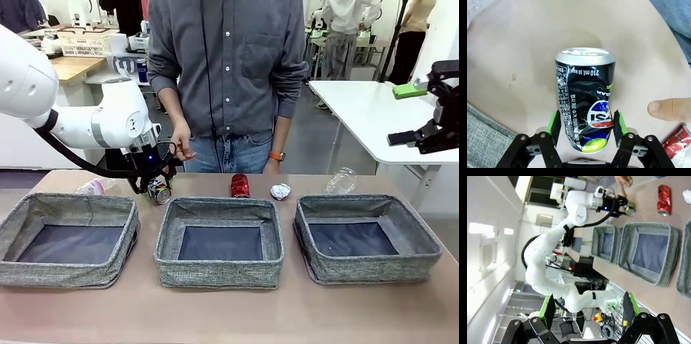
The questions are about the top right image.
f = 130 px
Question: Give the depth of the dented can at x=584, y=101 relative to the camera. Give it in centimetres.
Answer: roughly 10.8 cm

Question: How much is the width of the dented can at x=584, y=101 in centimetres?
Answer: roughly 4.5 cm

